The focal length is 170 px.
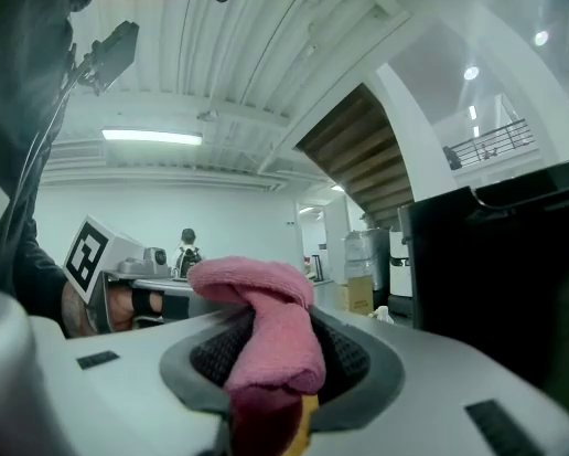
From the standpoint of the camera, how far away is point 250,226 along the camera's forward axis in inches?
128.19

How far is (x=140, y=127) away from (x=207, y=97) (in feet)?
3.33

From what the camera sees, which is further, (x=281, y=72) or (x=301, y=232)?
(x=301, y=232)

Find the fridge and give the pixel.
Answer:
(529, 273)

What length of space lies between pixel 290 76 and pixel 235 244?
2.70 meters

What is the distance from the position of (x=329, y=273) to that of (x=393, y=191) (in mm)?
2549

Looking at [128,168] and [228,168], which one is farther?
[228,168]

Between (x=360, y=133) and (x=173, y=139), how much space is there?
2.35m

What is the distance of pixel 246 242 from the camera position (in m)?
3.16

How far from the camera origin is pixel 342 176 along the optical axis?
2699 mm

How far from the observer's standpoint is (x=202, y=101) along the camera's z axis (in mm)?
1497

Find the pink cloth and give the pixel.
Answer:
[266, 335]

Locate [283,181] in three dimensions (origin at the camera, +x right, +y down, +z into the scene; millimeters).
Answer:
(-10, -938, 3301)

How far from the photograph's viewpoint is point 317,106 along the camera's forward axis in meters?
1.59

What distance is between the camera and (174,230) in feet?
8.17

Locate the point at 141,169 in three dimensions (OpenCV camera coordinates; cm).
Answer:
(-230.8, -94.7, 211.1)

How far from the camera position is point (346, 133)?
2040 mm

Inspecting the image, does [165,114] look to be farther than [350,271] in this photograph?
No

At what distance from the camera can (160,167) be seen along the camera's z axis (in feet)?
7.76
